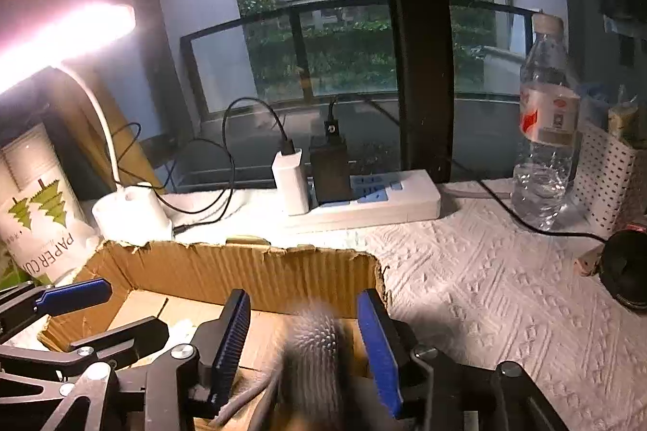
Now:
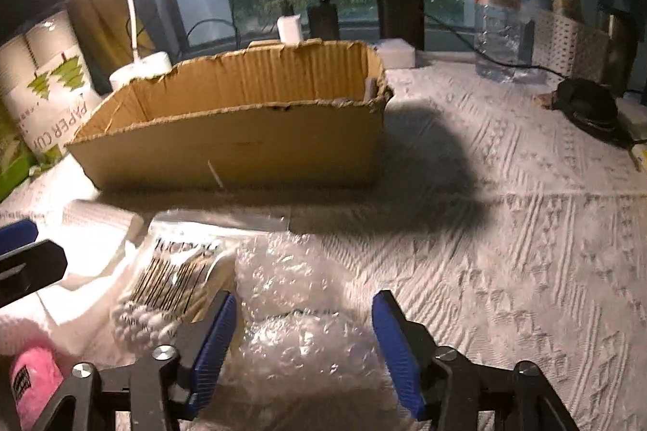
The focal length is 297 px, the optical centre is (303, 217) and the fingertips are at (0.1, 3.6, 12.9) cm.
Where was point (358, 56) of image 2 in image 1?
[362, 268]
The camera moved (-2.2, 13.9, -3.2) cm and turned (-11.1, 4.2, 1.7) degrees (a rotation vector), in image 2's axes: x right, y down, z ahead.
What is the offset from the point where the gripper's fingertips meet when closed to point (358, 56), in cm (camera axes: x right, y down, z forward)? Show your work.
Match in image 1: (362, 268)
Lens distortion: too large to triangulate
Estimated depth ~ 23.4 cm
Right of the camera ~ 4.9 cm
Down from the camera ~ -14.4 cm
Offset = (right, down, depth) - fingertips = (4.9, -14.4, 23.4) - (0.1, 3.6, 12.9) = (4.8, -18.0, 10.5) cm
If I closed now, would that point be between the fingertips? no
